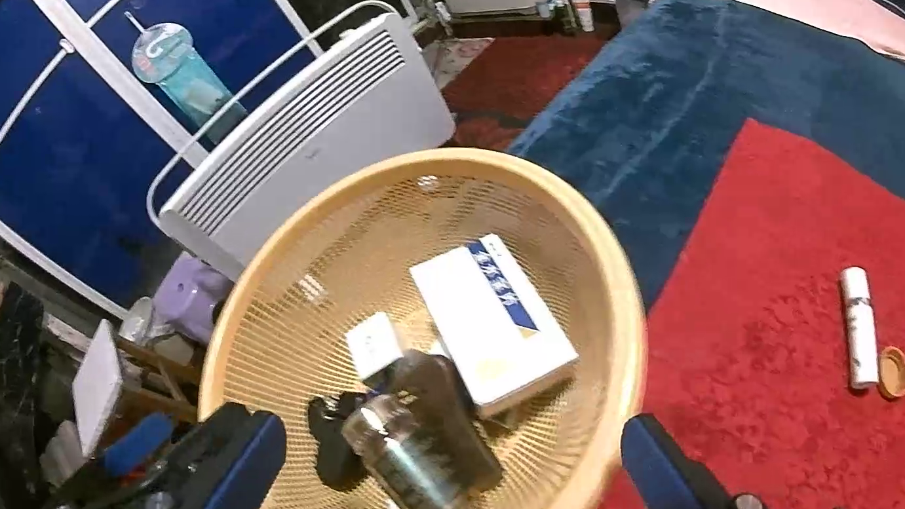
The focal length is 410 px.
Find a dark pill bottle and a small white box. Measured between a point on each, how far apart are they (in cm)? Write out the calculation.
Dark pill bottle: pixel (415, 462), depth ≈ 21.1 cm
Small white box: pixel (376, 341), depth ≈ 29.5 cm
Gap in the image plane ≈ 7.0 cm
Depth gap = 29.5 - 21.1 = 8.4 cm
Straight-line distance = √(gap in the image plane² + depth gap²) = √(7.0² + 8.4²) = 10.9 cm
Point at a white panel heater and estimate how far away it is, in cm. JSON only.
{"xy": [310, 141], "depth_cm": 85.0}
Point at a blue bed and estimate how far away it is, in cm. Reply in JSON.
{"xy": [684, 82], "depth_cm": 34.8}
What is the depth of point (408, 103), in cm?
94.7
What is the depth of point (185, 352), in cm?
119.5
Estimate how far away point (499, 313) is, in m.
0.237
